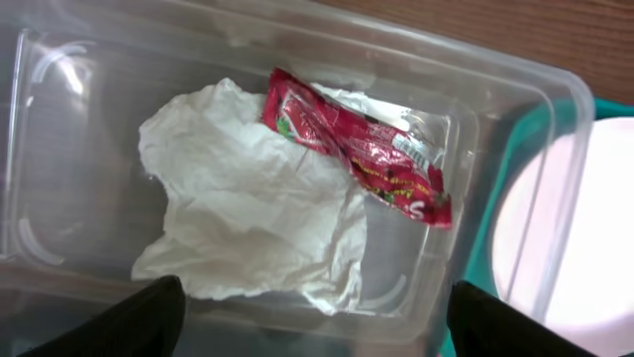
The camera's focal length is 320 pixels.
Q: What move, in millimetres along the camera axes (x right, y forward, z up), would bring the gripper's fingertips exactly to the red wrapper?
A: [29, 111, 53]
